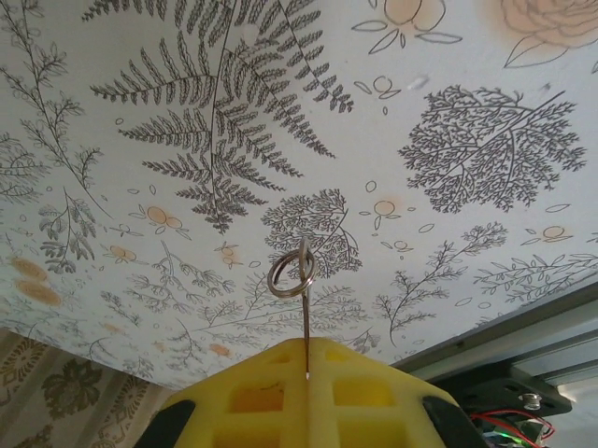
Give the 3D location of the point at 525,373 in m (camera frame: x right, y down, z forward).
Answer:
(0.159, 0.106, 0.256)

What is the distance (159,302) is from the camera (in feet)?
0.911

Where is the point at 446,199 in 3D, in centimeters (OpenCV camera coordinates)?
(6.1, -1.1, 15.3)

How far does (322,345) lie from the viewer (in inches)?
3.35

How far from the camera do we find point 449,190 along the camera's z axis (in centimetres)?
14.9

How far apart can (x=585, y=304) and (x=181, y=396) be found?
0.204m

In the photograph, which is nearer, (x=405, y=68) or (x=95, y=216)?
(x=405, y=68)

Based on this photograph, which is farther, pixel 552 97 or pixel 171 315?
pixel 171 315

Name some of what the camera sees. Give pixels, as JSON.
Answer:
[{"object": "key", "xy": [306, 322]}]

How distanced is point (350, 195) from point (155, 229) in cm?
11.7

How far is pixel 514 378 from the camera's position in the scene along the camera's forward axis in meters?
0.250

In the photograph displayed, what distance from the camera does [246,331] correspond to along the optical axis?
0.931ft

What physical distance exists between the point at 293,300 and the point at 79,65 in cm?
16.7

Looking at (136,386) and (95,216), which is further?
(136,386)

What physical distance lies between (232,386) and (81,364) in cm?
52.8

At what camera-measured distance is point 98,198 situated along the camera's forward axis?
0.652 feet

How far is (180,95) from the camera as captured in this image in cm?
14.2

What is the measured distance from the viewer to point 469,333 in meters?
0.224
